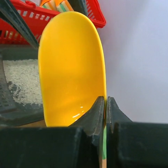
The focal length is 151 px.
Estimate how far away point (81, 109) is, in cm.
16.0
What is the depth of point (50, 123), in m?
0.14
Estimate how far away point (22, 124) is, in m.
0.41
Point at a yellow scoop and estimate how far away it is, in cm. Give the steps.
Position in the image: (70, 67)
Opposite edges: (39, 71), (104, 64)
Apparent span = √((104 - 39)² + (71 - 64)²) = 65 px
Real span ≈ 6.1 cm
Depth = focal length · real span / apparent span = 151 · 6.1 / 65 = 14.2 cm
